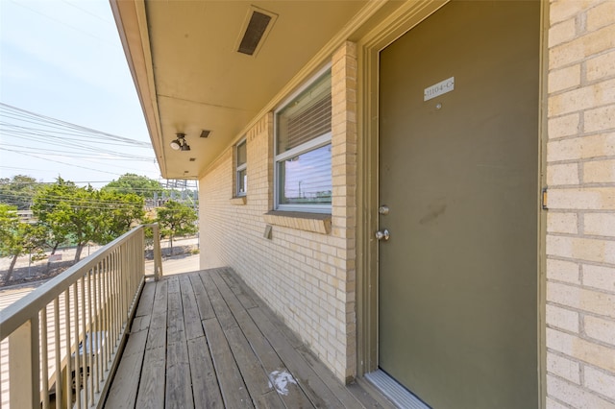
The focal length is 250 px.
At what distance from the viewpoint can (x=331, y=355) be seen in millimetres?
1799

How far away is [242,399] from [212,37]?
2.33 metres

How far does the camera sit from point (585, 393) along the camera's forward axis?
0.74 m

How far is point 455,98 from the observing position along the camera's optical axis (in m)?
1.25

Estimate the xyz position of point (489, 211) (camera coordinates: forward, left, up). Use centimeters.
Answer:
(113, -81, -3)

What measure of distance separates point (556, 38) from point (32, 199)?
68.3 ft

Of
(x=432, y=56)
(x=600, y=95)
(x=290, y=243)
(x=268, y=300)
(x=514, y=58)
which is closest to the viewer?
(x=600, y=95)

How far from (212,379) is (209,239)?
6.69 m

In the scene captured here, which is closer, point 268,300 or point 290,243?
point 290,243

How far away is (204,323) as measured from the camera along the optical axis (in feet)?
8.48

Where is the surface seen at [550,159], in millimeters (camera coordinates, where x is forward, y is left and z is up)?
(813, -777, 143)

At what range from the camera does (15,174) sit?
18812 mm

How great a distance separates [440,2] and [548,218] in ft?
3.77

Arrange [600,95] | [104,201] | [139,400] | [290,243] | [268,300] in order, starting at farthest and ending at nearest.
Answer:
[104,201] > [268,300] > [290,243] > [139,400] > [600,95]

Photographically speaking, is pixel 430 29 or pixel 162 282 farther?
pixel 162 282

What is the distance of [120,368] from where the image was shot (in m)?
1.88

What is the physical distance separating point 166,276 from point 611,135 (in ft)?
16.3

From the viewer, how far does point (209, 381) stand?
1729 millimetres

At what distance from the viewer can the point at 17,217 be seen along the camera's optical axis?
11883mm

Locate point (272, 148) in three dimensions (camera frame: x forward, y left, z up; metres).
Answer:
(2.95, 0.41, 0.65)

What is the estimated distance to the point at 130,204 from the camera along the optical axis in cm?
1708

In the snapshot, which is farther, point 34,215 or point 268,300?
point 34,215

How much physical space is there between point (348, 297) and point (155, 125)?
341cm
